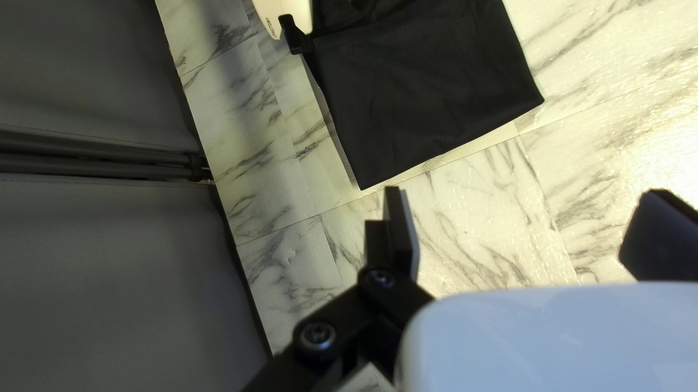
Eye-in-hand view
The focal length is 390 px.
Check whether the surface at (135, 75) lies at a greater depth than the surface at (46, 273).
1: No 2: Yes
2
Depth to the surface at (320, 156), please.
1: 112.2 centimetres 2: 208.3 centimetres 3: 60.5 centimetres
3
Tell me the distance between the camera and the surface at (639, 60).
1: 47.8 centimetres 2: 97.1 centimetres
1
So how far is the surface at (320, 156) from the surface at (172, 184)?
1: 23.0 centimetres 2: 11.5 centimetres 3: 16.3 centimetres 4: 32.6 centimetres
1
